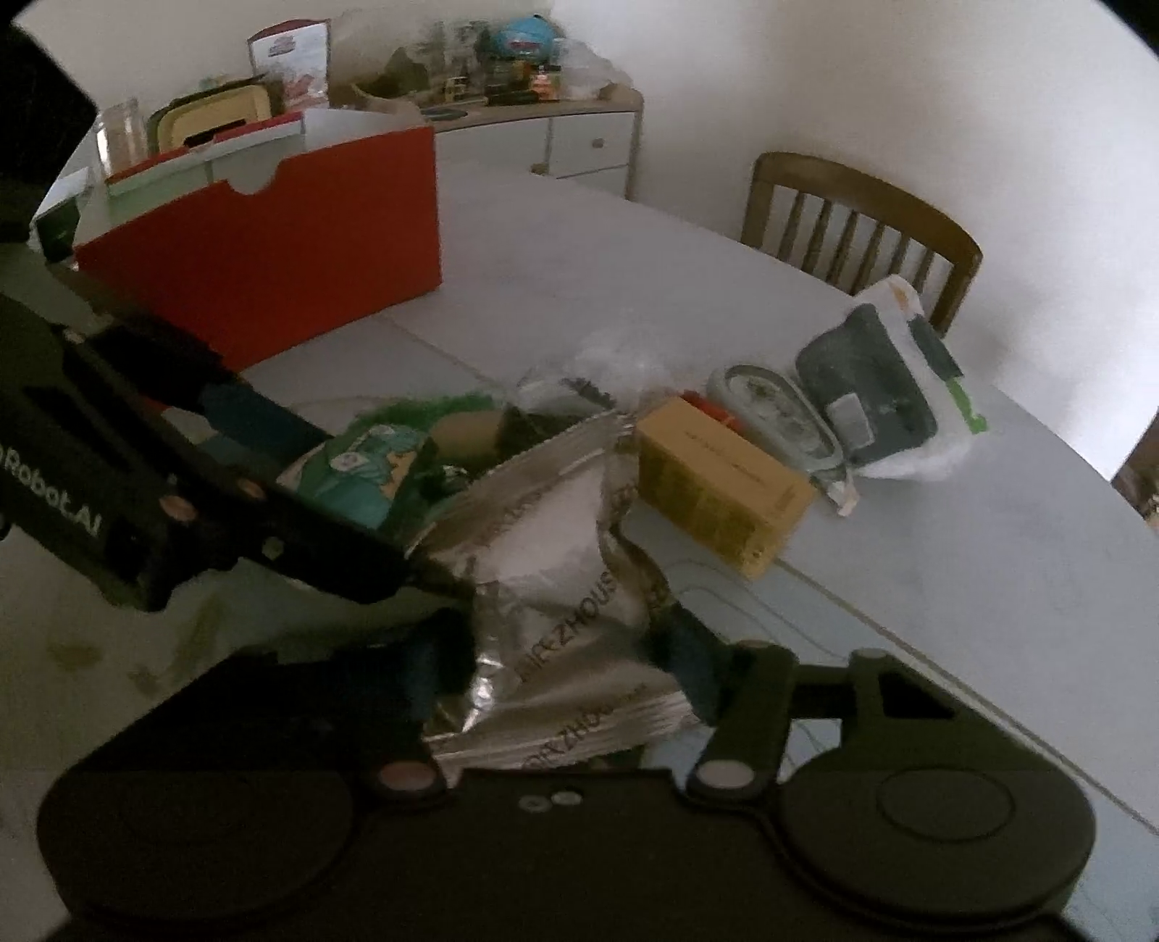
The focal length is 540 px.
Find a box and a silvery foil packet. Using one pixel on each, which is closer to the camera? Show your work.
Box: at (730, 495), depth ≈ 17.7 cm
Silvery foil packet: at (565, 688), depth ≈ 12.5 cm
Comparison: 12.5 < 17.7
Closer: silvery foil packet
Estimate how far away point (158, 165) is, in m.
0.300
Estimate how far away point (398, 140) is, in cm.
23.3
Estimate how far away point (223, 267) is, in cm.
21.2
